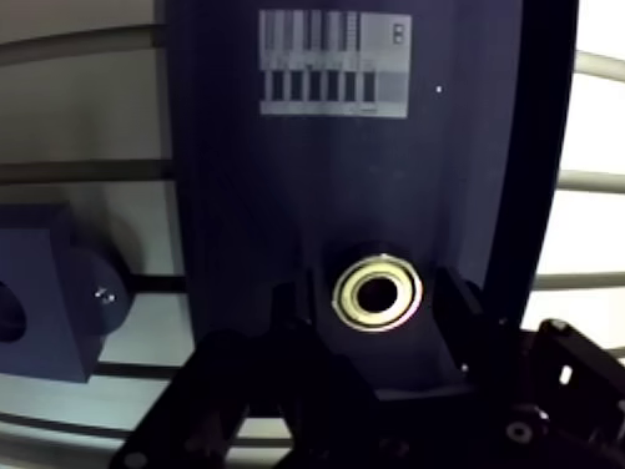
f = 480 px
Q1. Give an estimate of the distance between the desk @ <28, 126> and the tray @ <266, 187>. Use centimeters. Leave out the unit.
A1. 9.7

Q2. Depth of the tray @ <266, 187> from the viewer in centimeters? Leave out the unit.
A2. 16.9

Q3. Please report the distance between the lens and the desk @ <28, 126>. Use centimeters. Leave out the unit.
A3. 15.8

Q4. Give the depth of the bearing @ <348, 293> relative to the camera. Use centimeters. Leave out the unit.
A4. 17.5

